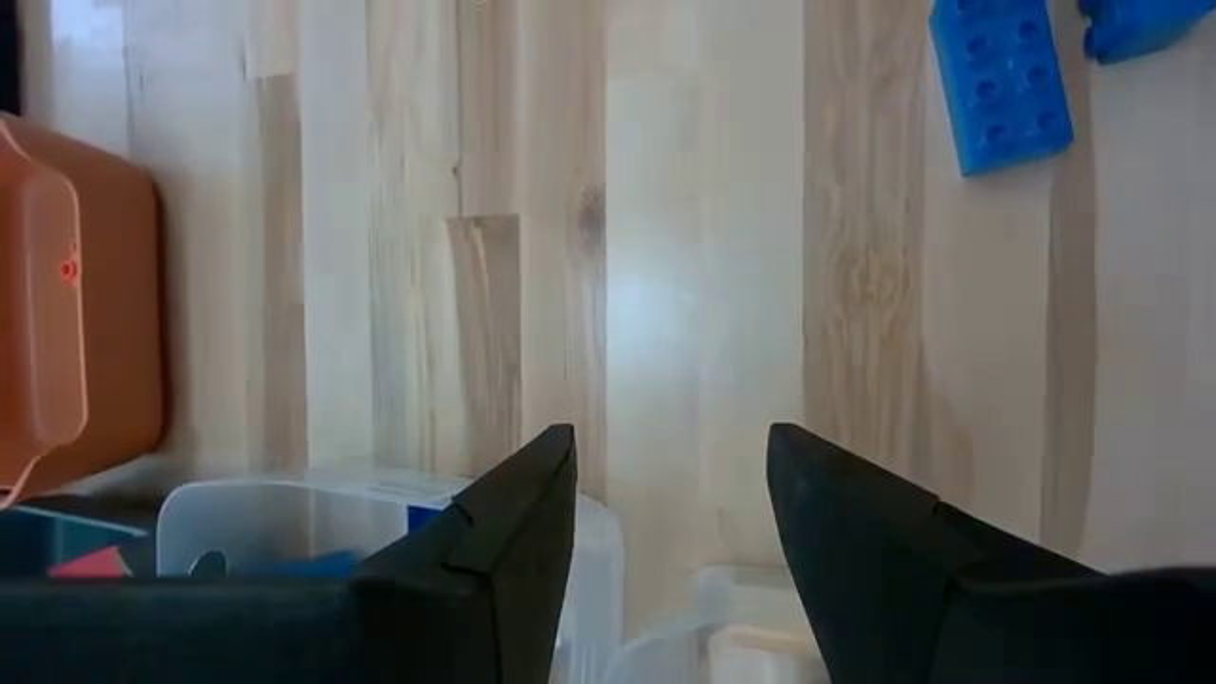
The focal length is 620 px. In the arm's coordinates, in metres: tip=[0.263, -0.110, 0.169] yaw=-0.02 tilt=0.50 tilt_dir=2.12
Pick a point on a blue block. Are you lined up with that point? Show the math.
Blue block: at (1002, 84)
Going straight down, the gripper lands at: (745, 415)
Error right in the image ~ 0.096 m
Error up in the image ~ 0.121 m
Image right, in the arm's axes = (cos(yaw), sin(yaw)) = (cos(-0.02), sin(-0.02)) = (1.000, -0.020)
Image up, in the arm's axes = (-sin(yaw), cos(yaw)) = (0.020, 1.000)
Move = error right * image right + error up * image up = 0.096 * (1.000, -0.020) + 0.121 * (0.020, 1.000) = (0.098, 0.119) m
Goal = tip + move = (0.263, -0.110) + (0.098, 0.119) = (0.361, 0.009) m
Length of the move = sqrt(0.098**2 + 0.119**2) = 0.154 m
Lined up (within 0.02 m)? 0.154 >= 0.02, so no
